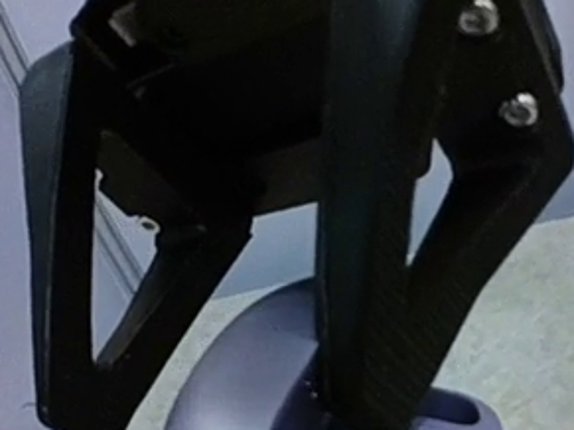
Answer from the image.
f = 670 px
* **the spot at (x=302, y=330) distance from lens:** 89 mm
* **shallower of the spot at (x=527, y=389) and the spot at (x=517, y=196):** The spot at (x=517, y=196)
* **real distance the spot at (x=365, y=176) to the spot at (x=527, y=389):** 512 mm
